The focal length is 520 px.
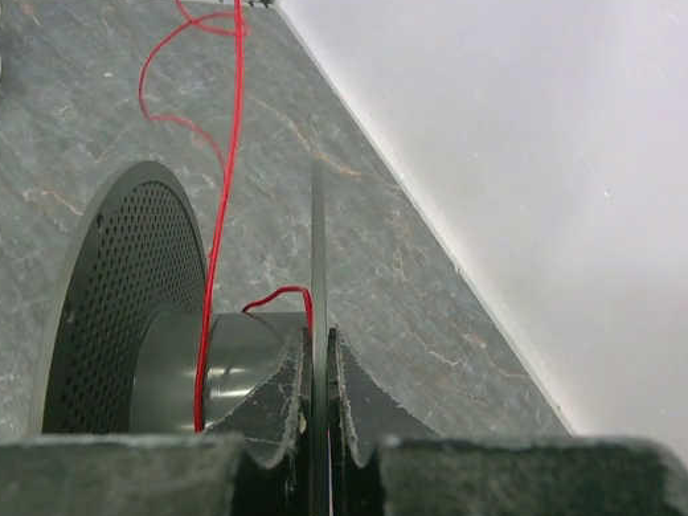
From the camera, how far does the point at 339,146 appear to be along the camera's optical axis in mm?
723

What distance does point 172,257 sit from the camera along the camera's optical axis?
0.207m

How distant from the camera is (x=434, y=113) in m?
0.715

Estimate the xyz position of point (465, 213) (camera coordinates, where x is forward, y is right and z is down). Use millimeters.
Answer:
(715, 165, -60)

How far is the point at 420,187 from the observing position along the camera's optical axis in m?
0.752

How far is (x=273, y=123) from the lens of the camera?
0.680 metres

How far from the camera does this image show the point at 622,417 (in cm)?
61.5

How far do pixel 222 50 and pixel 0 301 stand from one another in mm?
463

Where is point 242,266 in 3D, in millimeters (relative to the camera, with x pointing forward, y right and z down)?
(530, -104, 9)

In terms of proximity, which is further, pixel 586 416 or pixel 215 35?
pixel 215 35

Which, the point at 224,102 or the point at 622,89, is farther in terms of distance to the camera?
the point at 224,102

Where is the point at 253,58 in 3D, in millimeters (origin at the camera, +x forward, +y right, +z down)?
(740, -129, -282)

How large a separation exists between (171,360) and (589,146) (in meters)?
0.548

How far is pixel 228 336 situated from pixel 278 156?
19.46 inches

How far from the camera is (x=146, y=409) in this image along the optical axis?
165 millimetres

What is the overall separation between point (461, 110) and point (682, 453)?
0.481m

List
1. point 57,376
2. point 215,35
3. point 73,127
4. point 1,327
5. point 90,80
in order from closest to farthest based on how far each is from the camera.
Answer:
point 57,376, point 1,327, point 73,127, point 90,80, point 215,35

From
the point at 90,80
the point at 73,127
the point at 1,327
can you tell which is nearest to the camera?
the point at 1,327

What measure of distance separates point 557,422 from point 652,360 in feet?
0.428

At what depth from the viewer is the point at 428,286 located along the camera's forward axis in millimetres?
650

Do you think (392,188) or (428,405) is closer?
(428,405)

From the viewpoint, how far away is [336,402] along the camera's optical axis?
0.093 meters

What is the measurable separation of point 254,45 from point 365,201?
295mm
